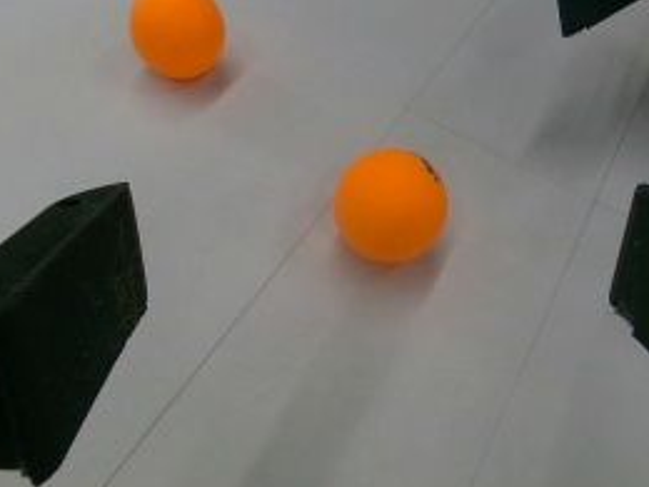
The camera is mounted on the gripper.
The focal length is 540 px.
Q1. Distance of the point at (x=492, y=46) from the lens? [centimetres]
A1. It's 28.4 cm away.

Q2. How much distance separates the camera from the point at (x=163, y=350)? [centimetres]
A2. Depth: 18.0 cm.

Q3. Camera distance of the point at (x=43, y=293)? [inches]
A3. Estimated at 2.8 in.

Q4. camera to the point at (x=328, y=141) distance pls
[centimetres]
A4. The depth is 23.8 cm.

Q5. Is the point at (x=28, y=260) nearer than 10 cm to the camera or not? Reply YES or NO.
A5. YES

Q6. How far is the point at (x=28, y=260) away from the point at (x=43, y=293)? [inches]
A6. Estimated: 0.2 in.

